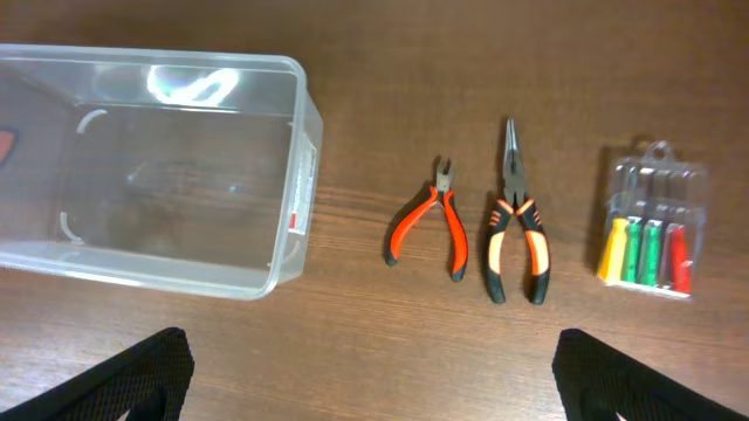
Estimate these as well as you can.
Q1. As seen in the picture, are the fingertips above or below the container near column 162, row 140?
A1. below

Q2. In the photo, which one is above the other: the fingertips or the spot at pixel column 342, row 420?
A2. the fingertips

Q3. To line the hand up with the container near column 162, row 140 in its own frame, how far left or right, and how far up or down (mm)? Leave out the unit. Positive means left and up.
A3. 228, -31

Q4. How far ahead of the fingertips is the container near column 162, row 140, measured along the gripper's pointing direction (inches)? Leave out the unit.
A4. 12.9

